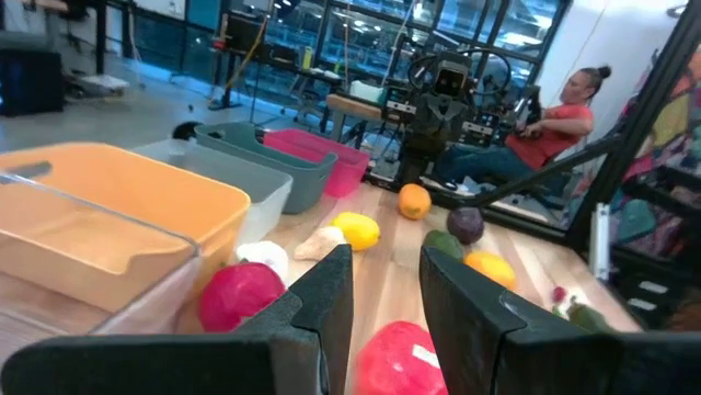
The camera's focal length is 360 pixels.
- If the left and right halves of the photo were swapped, would the orange fruit located at (x=483, y=261) end up in the left half?
A) no B) yes
- B) yes
- Judging by the camera image, is 'the gripper is not to the right of the orange fruit located at (x=483, y=261)' true or false?
A) true B) false
- A) true
